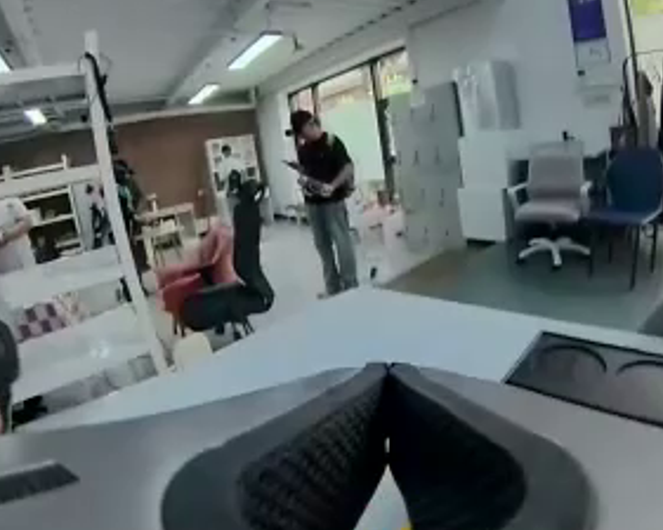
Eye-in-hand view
Is the surface at [576, 274] in front of the surface at [612, 345], as seen from the camera? Reply YES or NO.
Answer: NO
what is distance of the surface at [352, 265] to the camera
In m, please.
Answer: 3.33 m
What's the distance from my viewpoint to the surface at [206, 371]? In m, please.
Answer: 0.66 m
In the actual world, the surface at [352, 265] is how far from the surface at [612, 345]? In m, please.
Answer: 2.99 m
Estimate depth: the surface at [421, 220]. In m, please.
Answer: 3.99 m
Given 5.4 m, is the surface at [461, 173] nearer the camera than that? Reply YES or NO.
Answer: YES
